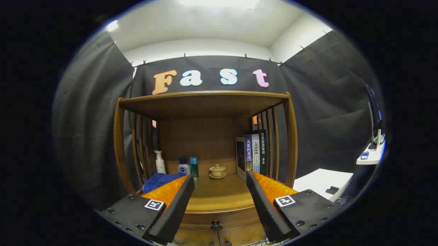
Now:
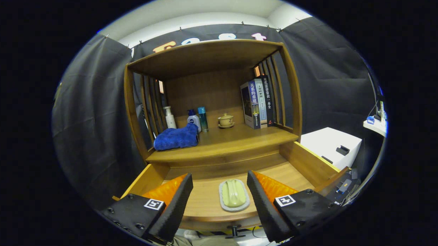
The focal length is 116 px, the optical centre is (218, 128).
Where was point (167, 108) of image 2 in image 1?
[157, 152]
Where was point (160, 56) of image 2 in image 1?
[155, 100]
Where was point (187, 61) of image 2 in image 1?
[184, 108]
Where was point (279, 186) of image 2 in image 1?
on the gripper
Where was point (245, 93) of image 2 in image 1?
[240, 147]
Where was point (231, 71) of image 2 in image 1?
[228, 119]
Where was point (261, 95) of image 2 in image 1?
[256, 152]
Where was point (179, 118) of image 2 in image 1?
[169, 162]
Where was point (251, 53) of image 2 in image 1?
[251, 105]
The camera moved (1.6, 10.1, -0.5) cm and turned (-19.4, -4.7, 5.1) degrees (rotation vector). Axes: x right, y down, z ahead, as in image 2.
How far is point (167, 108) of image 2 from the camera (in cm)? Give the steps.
Same point in image 1: (157, 152)
Lens distortion: too large to triangulate
Depth: about 55.3 cm
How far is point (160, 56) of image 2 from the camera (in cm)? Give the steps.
Same point in image 1: (155, 100)
Lens distortion: too large to triangulate
Depth: about 28.0 cm
